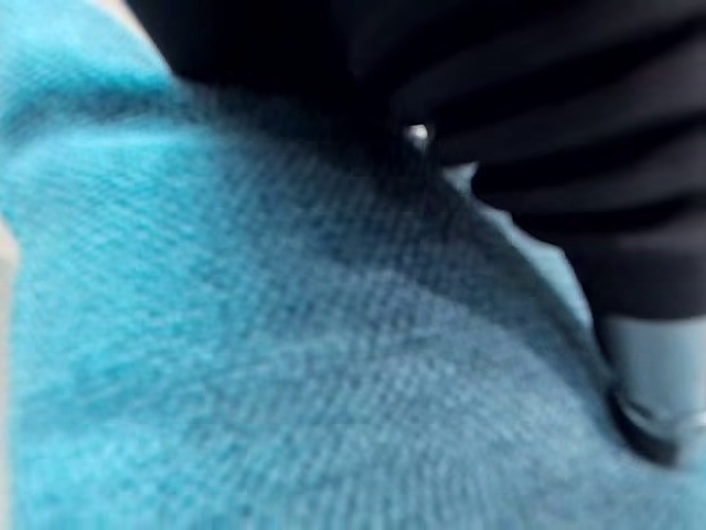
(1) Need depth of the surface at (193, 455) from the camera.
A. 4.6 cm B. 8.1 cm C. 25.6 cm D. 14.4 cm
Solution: B.
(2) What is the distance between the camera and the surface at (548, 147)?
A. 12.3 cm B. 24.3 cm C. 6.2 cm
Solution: C.
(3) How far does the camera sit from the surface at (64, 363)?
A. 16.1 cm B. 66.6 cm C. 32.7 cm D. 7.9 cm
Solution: D.
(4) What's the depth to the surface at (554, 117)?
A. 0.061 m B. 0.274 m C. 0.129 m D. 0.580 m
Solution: A.
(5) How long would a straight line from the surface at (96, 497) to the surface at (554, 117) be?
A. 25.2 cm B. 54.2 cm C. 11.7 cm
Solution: C.
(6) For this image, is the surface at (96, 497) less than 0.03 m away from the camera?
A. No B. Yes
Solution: A.
